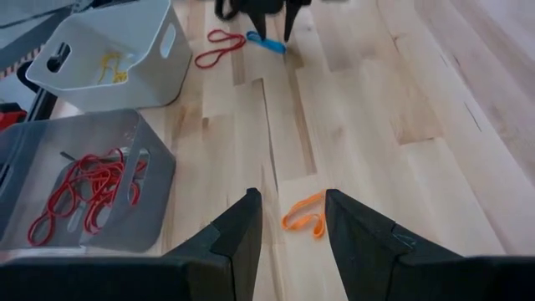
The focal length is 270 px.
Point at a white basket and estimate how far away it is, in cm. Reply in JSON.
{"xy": [132, 29], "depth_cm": 42.6}
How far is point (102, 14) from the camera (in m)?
0.413
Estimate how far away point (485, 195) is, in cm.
23.6
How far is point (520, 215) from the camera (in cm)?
22.3
